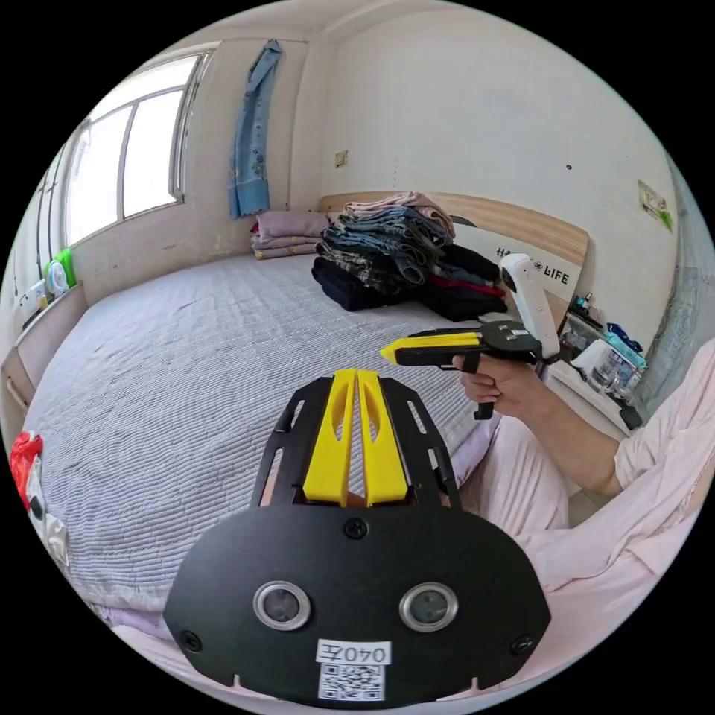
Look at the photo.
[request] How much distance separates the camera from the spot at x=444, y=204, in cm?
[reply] around 105.4 centimetres
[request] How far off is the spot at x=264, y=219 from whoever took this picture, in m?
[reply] around 1.530 metres
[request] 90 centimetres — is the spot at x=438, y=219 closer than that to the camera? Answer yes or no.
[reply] yes
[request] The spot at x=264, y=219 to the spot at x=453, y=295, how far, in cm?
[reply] around 179.6 centimetres
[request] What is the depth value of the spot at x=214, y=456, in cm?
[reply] around 29.8 centimetres
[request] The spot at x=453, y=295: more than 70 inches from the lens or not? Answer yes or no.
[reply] no
